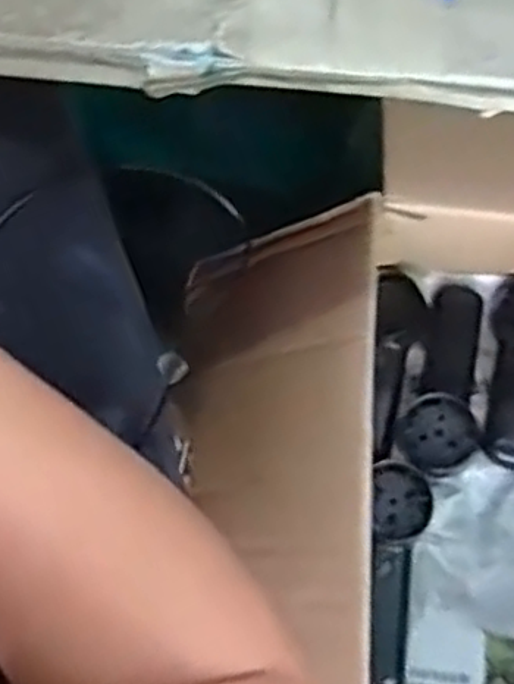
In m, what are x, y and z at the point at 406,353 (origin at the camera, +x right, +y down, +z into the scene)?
(0.121, 0.006, 0.742)

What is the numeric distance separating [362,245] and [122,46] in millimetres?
252

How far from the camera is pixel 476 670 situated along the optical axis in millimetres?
670

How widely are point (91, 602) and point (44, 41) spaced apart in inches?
11.06

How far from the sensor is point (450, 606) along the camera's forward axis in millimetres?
681

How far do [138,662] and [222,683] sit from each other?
0.083 ft

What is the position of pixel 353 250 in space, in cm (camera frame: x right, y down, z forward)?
(6.8, -6.6, 62.7)

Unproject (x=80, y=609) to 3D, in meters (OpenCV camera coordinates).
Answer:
(-0.051, 0.075, 0.275)

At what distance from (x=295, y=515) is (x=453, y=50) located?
0.311 m

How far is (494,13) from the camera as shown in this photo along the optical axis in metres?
0.445

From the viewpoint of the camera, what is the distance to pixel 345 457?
1.905ft

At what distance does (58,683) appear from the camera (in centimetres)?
28.2

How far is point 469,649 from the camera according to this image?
67.3cm

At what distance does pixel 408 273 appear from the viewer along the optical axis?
2.432 ft

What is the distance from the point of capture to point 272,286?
0.686 m

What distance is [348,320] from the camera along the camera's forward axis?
0.606 m
